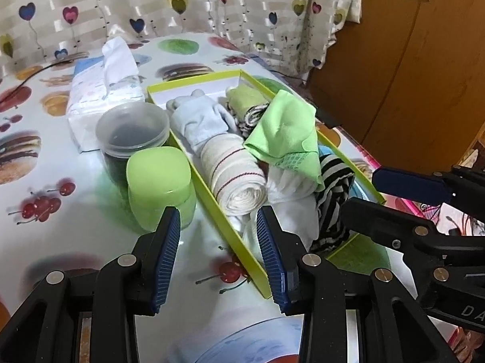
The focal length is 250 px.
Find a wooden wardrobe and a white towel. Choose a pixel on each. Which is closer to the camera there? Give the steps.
Wooden wardrobe: pixel (412, 80), depth: about 65.6 cm
White towel: pixel (236, 180), depth: about 18.3 cm
Comparison: 18.3 < 65.6
Answer: white towel
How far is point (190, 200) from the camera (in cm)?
18.7
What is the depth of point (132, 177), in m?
0.169
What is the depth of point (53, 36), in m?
0.482
